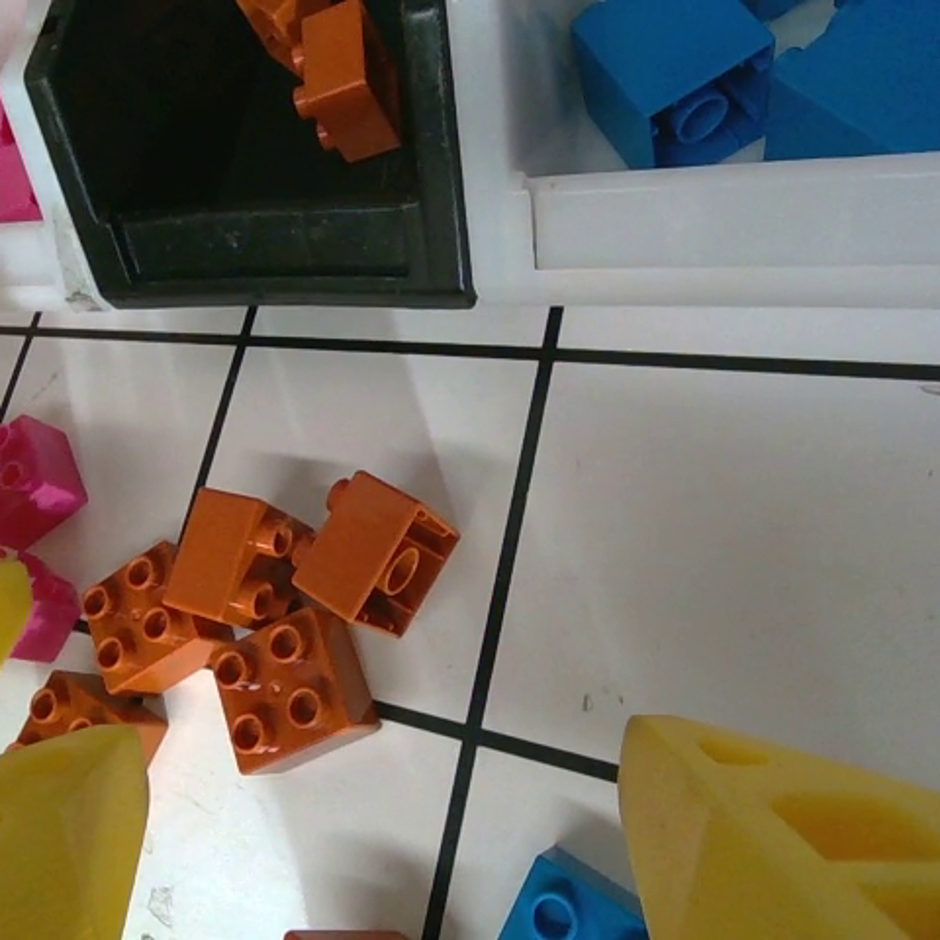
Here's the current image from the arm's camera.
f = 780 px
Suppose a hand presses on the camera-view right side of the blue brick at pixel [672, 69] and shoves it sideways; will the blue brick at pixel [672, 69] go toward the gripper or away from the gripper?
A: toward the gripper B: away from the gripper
A
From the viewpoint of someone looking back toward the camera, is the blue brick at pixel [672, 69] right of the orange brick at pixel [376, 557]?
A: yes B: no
B
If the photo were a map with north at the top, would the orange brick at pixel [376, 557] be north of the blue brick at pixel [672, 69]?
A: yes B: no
B
